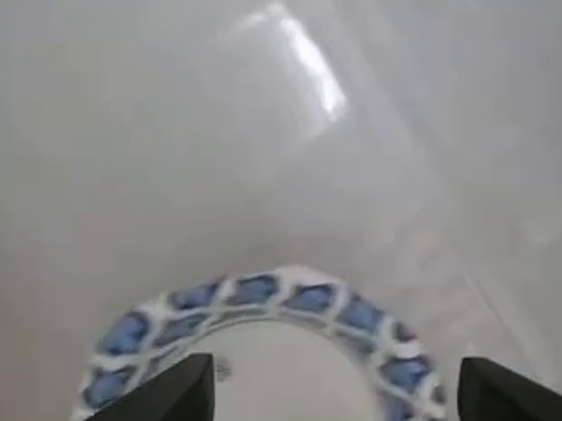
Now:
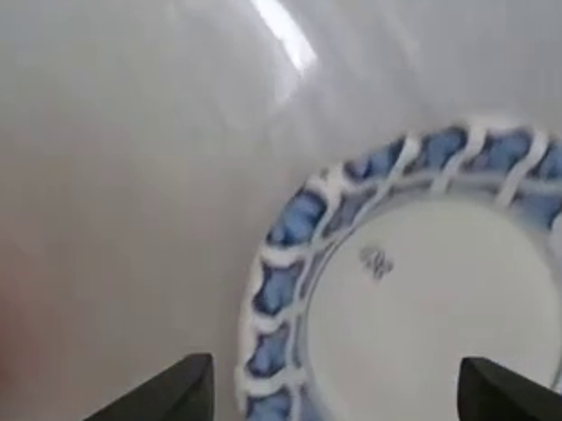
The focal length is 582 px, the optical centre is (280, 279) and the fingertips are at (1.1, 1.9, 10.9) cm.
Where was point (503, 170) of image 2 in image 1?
[316, 312]
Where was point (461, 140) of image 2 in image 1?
[274, 286]
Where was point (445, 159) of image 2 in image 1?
[265, 297]
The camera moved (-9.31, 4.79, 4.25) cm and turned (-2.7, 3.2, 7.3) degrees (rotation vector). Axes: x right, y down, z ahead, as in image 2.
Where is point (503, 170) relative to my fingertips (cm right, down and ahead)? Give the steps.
In image 1: (316, 312)
Lens distortion: small
Corrected for the turn = (316, 312) rotated by (2.7, -3.2, -7.3) degrees = (286, 282)
Shift in x = 286 - 503 = -217 px
Pixels from centre = 286 - 280 = 6 px
Depth = (focal length × move right - pixels from centre × move ahead) / shift = (582 × (-9.31) - 6 × 4.25) / (-217) = (-5418.42 - 25.5) / (-217) = -5443.92 / (-217) = 25.1 cm
Right of the camera = (x - centre x) × depth / focal length = (503 - 280) × 25.1 / 582 = 9.6 cm
Down from the camera = (y - centre y) × depth / focal length = (170 - 279) × 25.1 / 582 = -4.7 cm
Offset = (right, down, depth) - fingertips = (9.6, -4.7, 25.1) - (1.1, 1.9, 10.9) = (8.5, -6.6, 14.2) cm
Between the fingers? no
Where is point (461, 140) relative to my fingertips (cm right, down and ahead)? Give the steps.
In image 1: (274, 286)
Lens distortion: small
Corrected for the turn = (274, 286) rotated by (2.7, -3.2, -7.3) degrees = (241, 261)
Shift in x = 241 - 461 = -220 px
Pixels from centre = 241 - 280 = -39 px
Depth = (focal length × move right - pixels from centre × move ahead) / shift = (582 × (-9.31) - (-39) × 4.25) / (-220) = (-5418.42 - (-165.75)) / (-220) = -5252.67 / (-220) = 23.9 cm
Right of the camera = (x - centre x) × depth / focal length = (461 - 280) × 23.9 / 582 = 7.4 cm
Down from the camera = (y - centre y) × depth / focal length = (140 - 279) × 23.9 / 582 = -5.7 cm
Offset = (right, down, depth) - fingertips = (7.4, -5.7, 23.9) - (1.1, 1.9, 10.9) = (6.3, -7.6, 13.0) cm
Between the fingers? no
